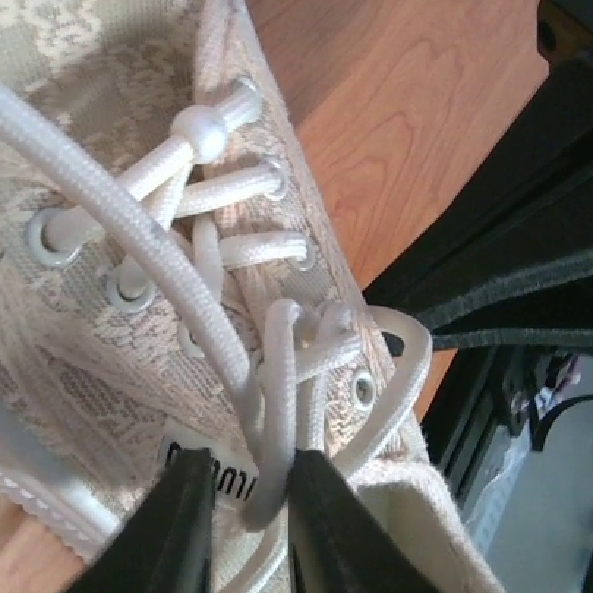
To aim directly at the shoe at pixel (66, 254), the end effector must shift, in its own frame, up.
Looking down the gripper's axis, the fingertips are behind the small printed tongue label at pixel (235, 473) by 0.008 m.
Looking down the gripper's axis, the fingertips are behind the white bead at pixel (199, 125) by 0.023 m.
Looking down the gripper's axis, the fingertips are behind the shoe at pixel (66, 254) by 0.011 m.
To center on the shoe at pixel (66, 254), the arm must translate left.
